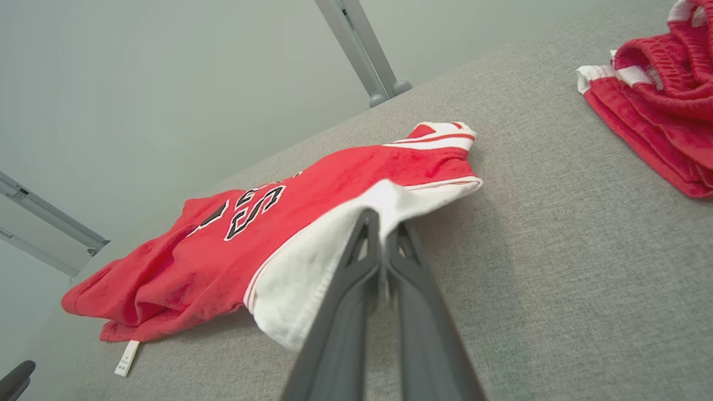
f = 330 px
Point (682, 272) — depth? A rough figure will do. about 15 cm
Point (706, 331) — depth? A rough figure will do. about 13 cm
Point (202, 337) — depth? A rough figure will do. about 28 cm
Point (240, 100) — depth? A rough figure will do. about 69 cm
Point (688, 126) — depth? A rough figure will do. about 18 cm
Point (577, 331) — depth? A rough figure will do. about 15 cm
